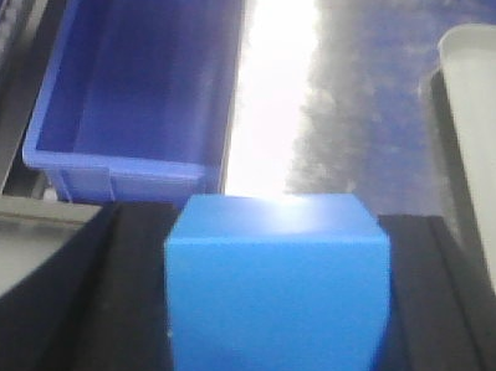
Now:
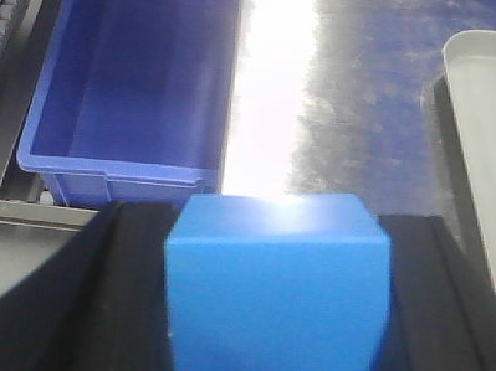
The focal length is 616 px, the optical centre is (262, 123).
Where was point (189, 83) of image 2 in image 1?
[191, 84]
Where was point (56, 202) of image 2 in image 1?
[60, 199]
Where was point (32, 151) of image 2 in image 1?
[38, 148]
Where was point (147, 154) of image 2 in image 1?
[149, 153]
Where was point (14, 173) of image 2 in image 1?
[19, 169]
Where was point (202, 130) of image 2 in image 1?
[203, 130]
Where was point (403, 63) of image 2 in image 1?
[401, 58]
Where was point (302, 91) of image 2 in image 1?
[304, 82]
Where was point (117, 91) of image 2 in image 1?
[120, 91]
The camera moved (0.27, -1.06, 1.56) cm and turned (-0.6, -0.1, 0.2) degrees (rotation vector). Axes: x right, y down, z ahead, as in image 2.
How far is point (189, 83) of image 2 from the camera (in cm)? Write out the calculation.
In image 1: (191, 84)
Lens distortion: small
Corrected for the turn = (191, 84) rotated by (0.6, 0.1, -0.2) degrees = (192, 78)
Parallax in y = 78 − 83 = -5 px, too small to triangulate
Depth ≈ 103.9 cm
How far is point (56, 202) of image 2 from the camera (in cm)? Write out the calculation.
In image 1: (60, 199)
Lens distortion: small
Corrected for the turn = (60, 199) rotated by (0.6, 0.1, -0.2) degrees = (62, 193)
Parallax in y = 193 − 202 = -9 px, too small to triangulate
Depth ≈ 94.9 cm
